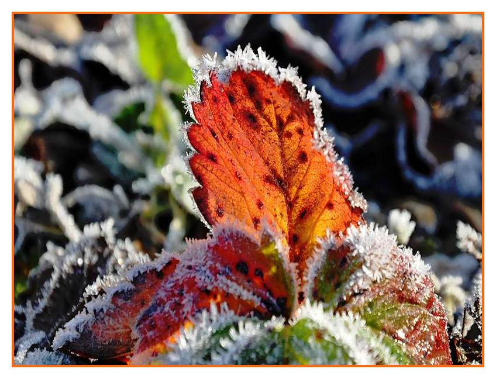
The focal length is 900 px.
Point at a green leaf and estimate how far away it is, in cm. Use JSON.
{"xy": [280, 340], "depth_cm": 14.5}
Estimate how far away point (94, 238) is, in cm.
20.1
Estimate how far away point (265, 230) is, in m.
0.155
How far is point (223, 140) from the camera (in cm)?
16.1
